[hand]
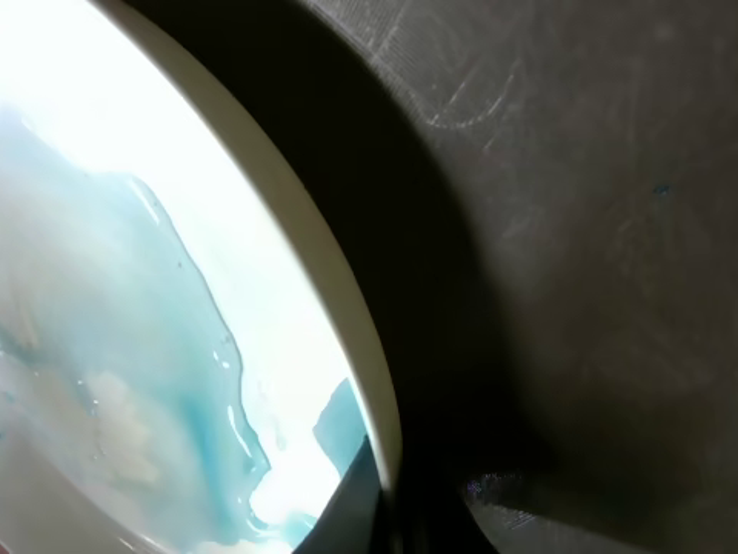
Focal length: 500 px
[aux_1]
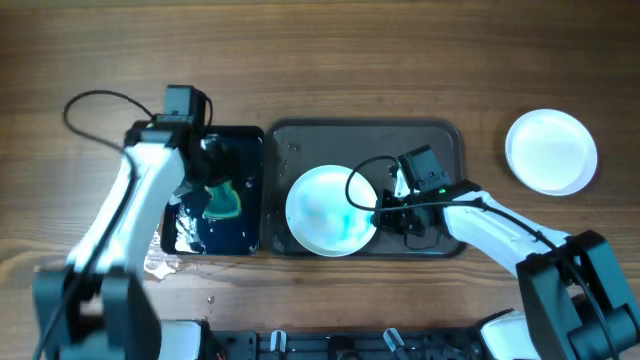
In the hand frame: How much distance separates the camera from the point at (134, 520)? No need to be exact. 17 centimetres
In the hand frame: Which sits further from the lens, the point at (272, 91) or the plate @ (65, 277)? the plate @ (65, 277)
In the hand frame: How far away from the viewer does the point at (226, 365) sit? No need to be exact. 12 centimetres
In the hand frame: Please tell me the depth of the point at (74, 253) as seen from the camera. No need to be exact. 14 centimetres
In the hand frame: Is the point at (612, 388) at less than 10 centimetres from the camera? yes
